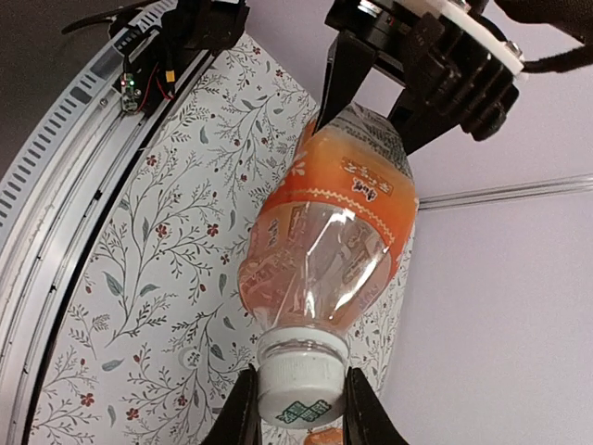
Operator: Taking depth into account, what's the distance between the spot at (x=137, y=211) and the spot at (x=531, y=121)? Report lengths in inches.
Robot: Around 29.3 in
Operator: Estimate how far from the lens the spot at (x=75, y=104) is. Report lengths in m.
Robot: Around 0.303 m
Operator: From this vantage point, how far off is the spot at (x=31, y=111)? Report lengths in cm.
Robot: Around 26.3 cm
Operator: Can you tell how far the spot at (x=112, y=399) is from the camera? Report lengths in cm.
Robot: Around 29.8 cm
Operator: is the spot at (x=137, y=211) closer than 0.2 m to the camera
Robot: No
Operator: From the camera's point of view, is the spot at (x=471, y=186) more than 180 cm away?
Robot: No
